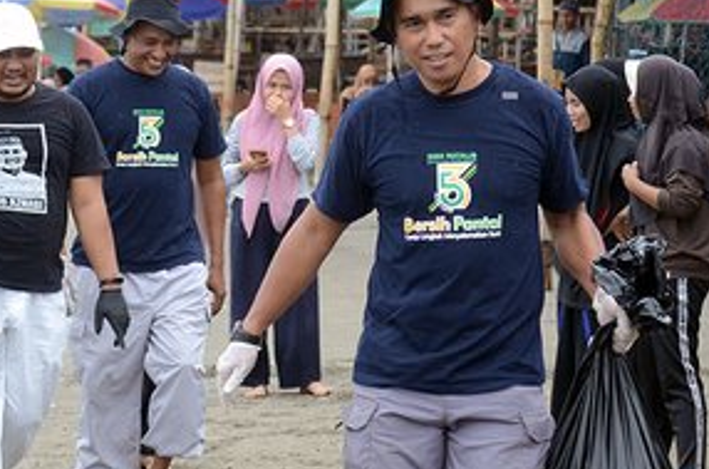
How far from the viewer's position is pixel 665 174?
8.45 m

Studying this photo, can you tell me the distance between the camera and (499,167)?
5291mm

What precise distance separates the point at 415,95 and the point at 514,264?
1.52 ft

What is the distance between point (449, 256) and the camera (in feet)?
17.3

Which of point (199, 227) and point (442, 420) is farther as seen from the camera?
point (199, 227)

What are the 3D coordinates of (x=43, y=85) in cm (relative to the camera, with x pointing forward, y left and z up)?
(767, 105, 50)

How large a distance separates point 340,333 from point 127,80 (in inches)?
243

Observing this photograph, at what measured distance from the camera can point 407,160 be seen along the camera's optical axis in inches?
209

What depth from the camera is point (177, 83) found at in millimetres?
8418

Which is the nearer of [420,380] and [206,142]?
[420,380]

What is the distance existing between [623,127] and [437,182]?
3477 mm

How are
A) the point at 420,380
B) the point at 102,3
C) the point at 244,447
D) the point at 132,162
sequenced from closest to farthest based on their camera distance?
the point at 420,380 → the point at 132,162 → the point at 244,447 → the point at 102,3

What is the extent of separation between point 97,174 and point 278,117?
12.4 feet

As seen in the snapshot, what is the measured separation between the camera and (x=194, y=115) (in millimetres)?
8389

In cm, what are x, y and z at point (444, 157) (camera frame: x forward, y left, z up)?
(529, -21, 18)

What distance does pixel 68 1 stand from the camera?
79.4 ft

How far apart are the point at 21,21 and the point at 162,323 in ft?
4.45

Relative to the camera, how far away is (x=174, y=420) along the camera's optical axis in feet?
27.4

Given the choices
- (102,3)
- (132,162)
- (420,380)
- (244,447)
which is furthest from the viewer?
(102,3)

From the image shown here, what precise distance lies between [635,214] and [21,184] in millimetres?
2491

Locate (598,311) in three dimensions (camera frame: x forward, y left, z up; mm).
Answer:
(5473, -588, -185)

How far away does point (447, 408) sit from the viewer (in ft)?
17.4

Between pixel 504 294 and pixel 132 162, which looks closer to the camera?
pixel 504 294
